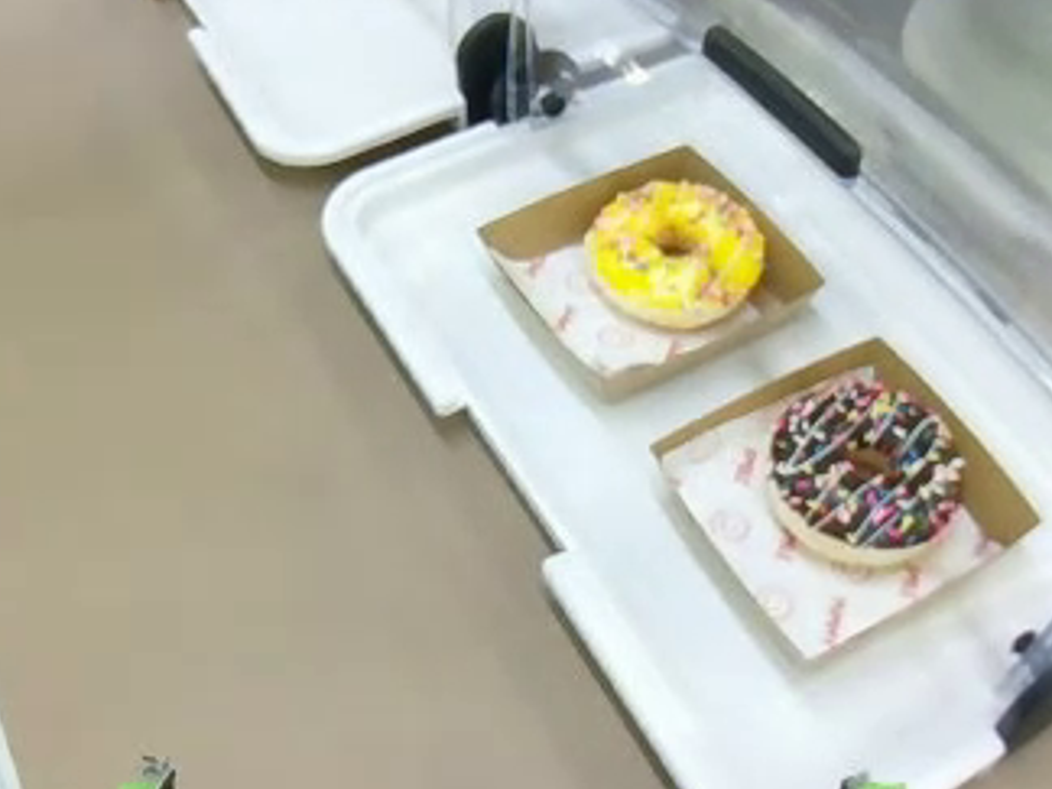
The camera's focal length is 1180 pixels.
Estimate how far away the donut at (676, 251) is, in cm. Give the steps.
True size: about 9.3 cm
Edge pixels: (589, 256), (764, 256)
Size in the image = 764 - 589 = 175 px
Depth = focal length * true size / size in the image = 1180 * 9.3 / 175 = 62.7 cm
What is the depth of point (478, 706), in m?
0.514
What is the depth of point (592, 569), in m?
0.518
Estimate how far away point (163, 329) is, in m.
0.652
